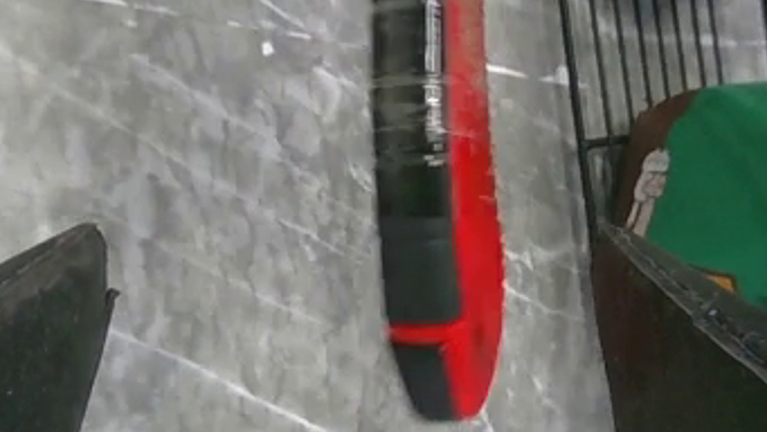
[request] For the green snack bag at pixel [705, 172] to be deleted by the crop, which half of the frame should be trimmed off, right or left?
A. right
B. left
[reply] A.
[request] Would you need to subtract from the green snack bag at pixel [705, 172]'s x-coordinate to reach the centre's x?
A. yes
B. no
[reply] A.
